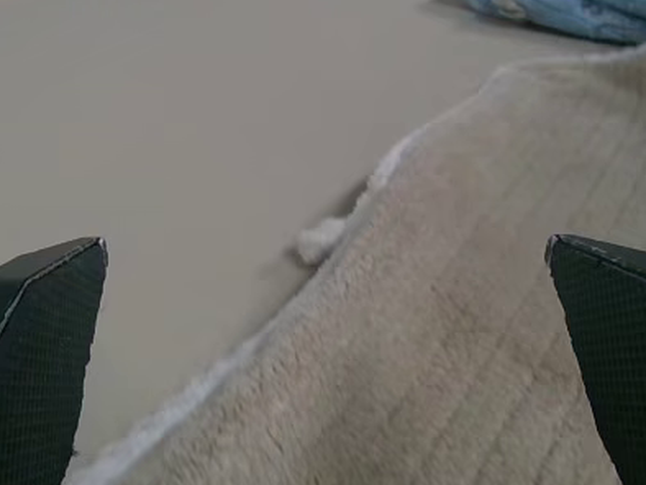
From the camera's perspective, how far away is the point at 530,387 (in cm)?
16.7

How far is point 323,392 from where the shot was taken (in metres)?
0.16

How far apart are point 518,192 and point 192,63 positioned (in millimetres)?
199

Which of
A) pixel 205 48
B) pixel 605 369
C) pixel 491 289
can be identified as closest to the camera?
pixel 605 369

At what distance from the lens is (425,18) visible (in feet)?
1.42

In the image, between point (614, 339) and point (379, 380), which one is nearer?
point (614, 339)

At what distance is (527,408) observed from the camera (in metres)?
0.16

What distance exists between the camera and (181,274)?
8.20 inches

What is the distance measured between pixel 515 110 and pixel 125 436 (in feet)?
0.73

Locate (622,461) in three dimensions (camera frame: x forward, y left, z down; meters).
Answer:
(0.087, -0.038, 0.028)

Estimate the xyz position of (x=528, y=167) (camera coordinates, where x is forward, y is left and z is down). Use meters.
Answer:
(0.260, -0.080, -0.030)

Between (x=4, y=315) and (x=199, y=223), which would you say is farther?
(x=199, y=223)

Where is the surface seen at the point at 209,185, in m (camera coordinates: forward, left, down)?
(0.250, 0.045, -0.022)

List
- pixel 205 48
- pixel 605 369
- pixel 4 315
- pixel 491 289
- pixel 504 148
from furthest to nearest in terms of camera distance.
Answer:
pixel 205 48
pixel 504 148
pixel 491 289
pixel 605 369
pixel 4 315

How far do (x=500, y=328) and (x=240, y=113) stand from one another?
0.17 m

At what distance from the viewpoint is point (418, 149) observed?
0.26m

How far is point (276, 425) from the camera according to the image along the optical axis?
0.505 ft

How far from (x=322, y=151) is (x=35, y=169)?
0.12 meters

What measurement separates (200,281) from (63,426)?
4.83 inches

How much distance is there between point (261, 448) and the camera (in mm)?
148

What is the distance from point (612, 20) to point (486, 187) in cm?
23.5

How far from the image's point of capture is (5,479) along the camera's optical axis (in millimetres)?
66

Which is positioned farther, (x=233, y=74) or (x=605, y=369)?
(x=233, y=74)
